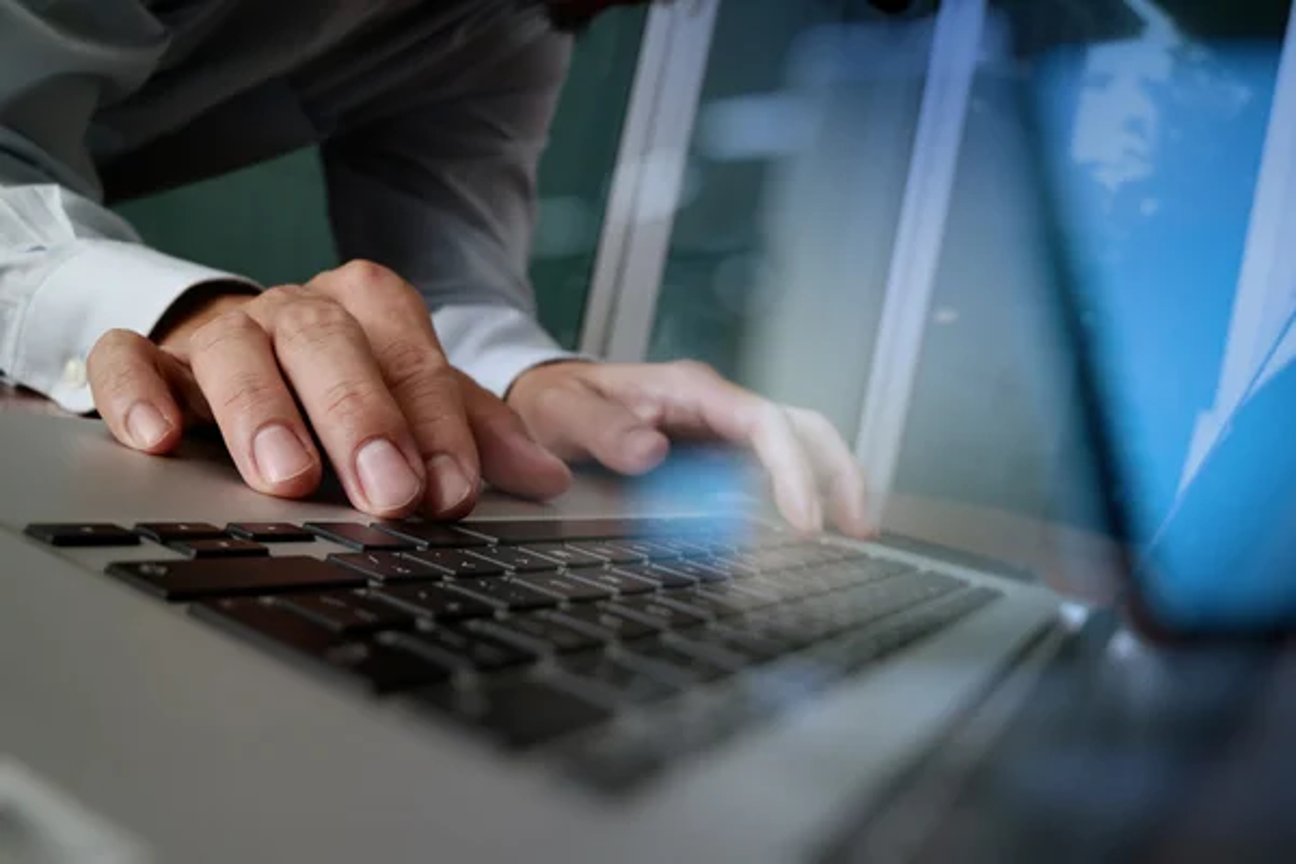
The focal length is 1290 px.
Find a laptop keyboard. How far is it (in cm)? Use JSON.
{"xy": [554, 623], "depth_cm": 24.9}
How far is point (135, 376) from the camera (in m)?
0.352
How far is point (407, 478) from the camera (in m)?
0.335
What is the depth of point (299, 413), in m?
0.350
